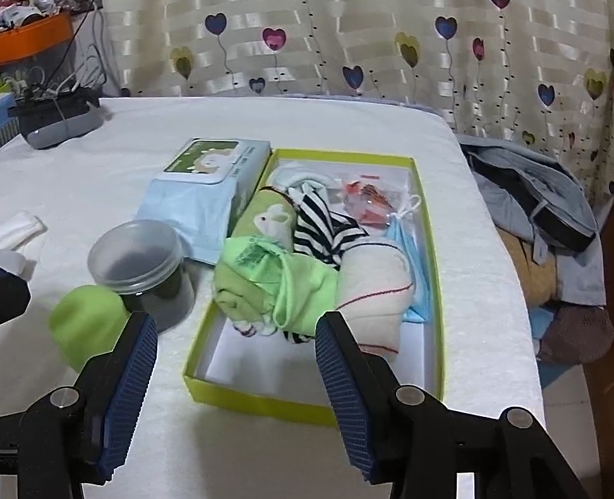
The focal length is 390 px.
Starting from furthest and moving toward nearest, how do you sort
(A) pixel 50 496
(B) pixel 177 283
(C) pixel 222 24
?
1. (C) pixel 222 24
2. (B) pixel 177 283
3. (A) pixel 50 496

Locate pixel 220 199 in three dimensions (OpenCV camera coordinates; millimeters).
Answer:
(-68, -40, 300)

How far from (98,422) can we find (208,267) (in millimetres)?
257

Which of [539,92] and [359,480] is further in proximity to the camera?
[539,92]

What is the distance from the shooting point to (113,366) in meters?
0.08

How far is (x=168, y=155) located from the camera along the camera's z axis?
0.47 metres

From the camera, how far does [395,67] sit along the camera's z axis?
737 millimetres

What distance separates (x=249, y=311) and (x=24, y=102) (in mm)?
554

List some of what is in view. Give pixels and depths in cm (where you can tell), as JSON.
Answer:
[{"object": "green cloth", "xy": [273, 283]}, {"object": "yellow-green box", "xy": [254, 391]}, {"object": "white cloth", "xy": [11, 230], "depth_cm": 32.8}, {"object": "wipes pack", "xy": [204, 192], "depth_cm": 29.9}, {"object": "cream roll", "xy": [378, 290], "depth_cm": 22.9}, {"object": "green lid", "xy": [87, 324], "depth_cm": 20.2}]

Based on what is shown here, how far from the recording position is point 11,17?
1.920 feet

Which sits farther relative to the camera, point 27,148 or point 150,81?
point 150,81

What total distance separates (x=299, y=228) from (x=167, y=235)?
0.330 feet

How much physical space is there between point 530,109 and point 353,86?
425 mm

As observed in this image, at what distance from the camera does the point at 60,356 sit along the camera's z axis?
0.24m

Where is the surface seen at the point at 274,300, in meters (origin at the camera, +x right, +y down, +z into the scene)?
(-0.021, 0.033, 0.252)

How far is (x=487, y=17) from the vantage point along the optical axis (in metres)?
0.65

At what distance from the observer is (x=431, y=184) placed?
423mm

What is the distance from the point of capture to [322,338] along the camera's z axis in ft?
0.39
